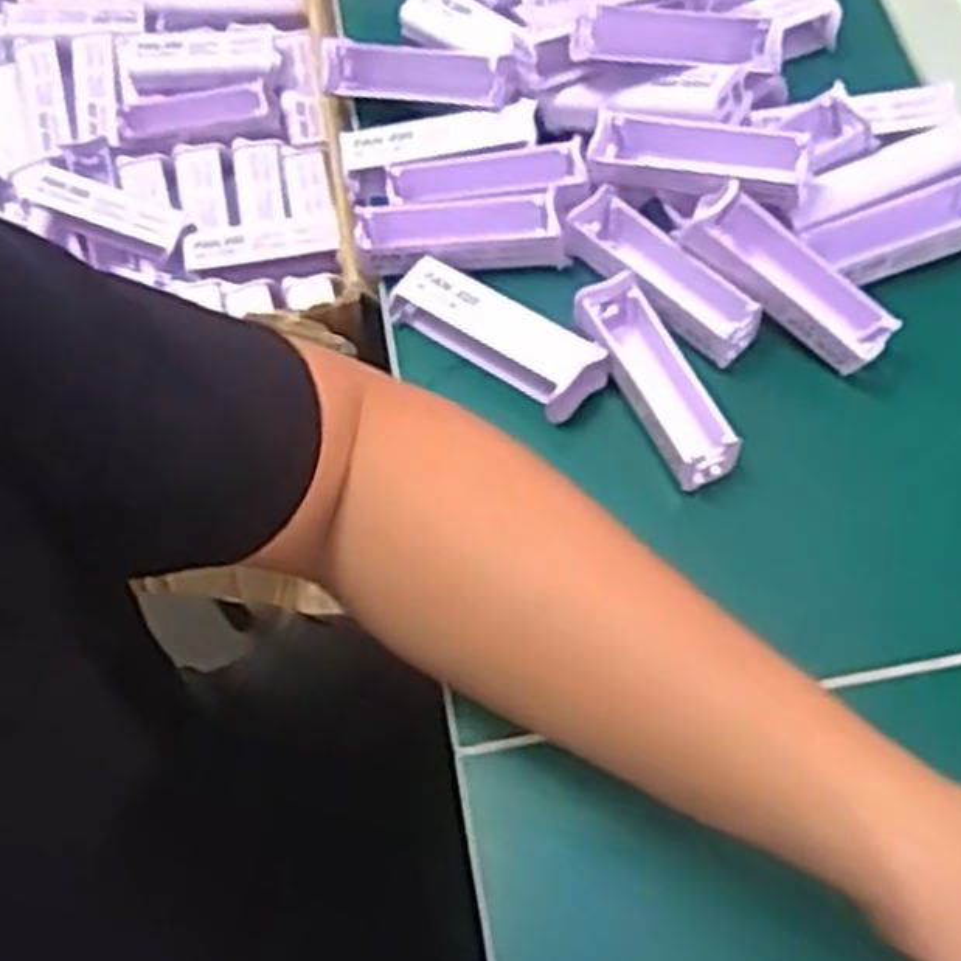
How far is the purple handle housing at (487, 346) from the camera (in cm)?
56.1
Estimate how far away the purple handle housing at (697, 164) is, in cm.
54.9
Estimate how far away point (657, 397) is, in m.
0.524
